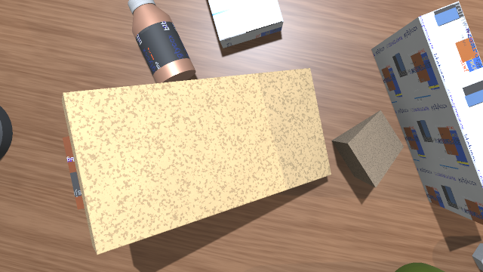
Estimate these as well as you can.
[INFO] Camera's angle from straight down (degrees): 3
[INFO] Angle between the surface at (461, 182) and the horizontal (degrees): 90
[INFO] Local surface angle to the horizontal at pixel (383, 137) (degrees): 46
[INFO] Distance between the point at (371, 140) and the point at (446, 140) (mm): 72
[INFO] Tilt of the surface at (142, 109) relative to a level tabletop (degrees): 34
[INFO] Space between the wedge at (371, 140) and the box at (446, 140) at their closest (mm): 5
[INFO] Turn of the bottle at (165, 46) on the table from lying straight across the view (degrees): 64
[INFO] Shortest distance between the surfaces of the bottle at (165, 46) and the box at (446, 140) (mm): 216
